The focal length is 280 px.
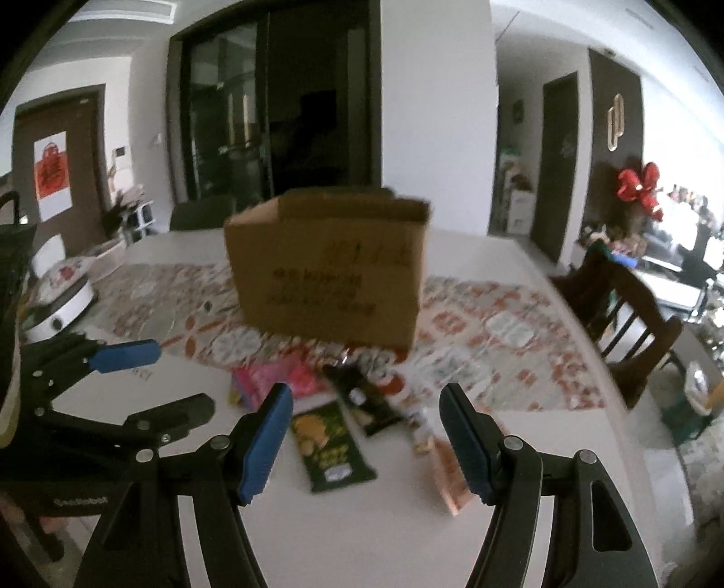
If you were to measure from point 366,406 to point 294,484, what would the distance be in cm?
9.7

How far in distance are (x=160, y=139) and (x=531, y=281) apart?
239.4cm

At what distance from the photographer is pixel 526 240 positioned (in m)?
3.015

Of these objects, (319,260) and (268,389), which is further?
(319,260)

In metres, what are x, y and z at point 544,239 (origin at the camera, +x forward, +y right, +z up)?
(2.707, 2.073, 0.833)

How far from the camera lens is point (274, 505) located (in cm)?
17.0

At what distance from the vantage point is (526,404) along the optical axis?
24.7cm

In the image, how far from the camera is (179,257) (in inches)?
25.43

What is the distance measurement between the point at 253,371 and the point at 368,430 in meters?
0.128

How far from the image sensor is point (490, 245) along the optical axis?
0.641 metres

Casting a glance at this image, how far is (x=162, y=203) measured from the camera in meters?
1.638

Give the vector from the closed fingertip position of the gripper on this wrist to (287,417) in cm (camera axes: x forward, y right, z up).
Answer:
(-2.2, -3.4, -0.8)

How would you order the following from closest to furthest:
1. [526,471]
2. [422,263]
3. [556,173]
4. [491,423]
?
1. [526,471]
2. [491,423]
3. [422,263]
4. [556,173]

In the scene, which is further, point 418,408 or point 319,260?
point 319,260

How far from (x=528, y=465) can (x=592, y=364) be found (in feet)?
1.116

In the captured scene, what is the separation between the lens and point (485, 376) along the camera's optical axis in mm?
287

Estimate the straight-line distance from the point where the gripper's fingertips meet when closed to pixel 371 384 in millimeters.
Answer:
146

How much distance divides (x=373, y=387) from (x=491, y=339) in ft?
0.581

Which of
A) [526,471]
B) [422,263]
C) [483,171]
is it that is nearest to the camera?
[526,471]

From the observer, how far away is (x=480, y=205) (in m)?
1.346

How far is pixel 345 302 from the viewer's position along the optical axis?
30.1 centimetres

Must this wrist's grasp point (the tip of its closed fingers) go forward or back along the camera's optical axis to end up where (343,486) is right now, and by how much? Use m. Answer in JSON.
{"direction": "forward", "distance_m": 0.059}

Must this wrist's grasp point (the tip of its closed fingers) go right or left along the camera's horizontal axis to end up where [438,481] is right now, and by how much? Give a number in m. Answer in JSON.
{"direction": "right", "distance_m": 0.051}

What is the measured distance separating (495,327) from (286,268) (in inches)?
11.23

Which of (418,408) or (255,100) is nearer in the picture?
(418,408)

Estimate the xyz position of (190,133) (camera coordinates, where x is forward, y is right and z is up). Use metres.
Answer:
(1.410, -1.271, 1.285)

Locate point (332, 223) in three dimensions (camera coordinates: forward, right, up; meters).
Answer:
(0.254, -0.032, 0.083)
